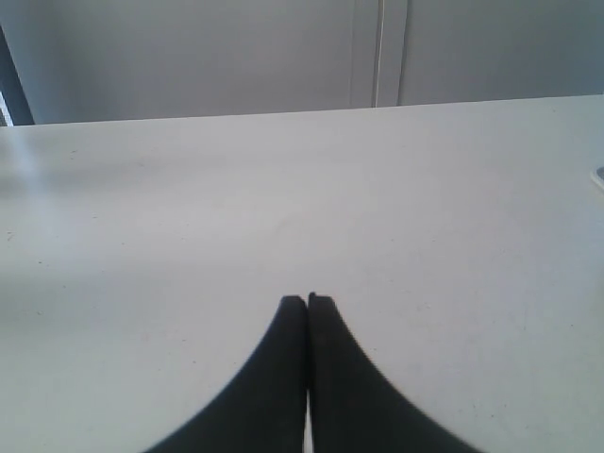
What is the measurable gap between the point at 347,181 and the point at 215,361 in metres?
0.288

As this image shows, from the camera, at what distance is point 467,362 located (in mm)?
310

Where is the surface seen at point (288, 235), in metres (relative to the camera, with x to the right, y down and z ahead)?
(-0.012, 0.029, 0.446)

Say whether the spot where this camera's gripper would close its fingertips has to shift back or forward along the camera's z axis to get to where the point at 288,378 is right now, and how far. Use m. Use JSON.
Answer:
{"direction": "back", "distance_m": 0.041}

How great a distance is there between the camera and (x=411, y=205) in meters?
0.492

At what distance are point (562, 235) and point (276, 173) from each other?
0.311 metres

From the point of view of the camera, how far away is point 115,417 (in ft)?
0.908

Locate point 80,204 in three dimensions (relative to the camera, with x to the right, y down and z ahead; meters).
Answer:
(-0.236, -0.001, 0.502)

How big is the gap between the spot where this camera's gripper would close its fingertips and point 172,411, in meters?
0.201

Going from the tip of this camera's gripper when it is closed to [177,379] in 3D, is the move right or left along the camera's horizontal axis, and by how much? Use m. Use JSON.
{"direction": "left", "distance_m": 0.080}

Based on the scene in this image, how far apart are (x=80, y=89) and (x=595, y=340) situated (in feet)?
3.000

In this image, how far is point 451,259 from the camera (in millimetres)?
409

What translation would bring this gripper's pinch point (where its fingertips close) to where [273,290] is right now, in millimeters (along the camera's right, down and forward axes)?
(-24, 37, 255)

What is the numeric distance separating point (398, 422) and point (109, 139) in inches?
26.83

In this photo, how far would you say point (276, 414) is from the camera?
68mm

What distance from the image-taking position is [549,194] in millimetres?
503

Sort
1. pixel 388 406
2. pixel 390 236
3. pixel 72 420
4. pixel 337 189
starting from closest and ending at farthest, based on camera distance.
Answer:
pixel 388 406 → pixel 72 420 → pixel 390 236 → pixel 337 189

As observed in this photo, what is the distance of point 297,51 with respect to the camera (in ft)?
3.055

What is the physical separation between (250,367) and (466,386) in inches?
10.01

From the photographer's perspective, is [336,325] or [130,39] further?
[130,39]

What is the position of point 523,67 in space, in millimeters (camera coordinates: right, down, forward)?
(485, -301, 1021)

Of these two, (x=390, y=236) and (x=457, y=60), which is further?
(x=457, y=60)

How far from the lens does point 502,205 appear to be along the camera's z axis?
48.8cm

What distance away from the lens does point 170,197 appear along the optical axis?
513mm

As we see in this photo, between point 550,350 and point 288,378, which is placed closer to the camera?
point 288,378

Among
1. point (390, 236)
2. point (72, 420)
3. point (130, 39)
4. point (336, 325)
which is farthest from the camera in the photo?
point (130, 39)

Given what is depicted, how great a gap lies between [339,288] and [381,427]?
12.44 inches
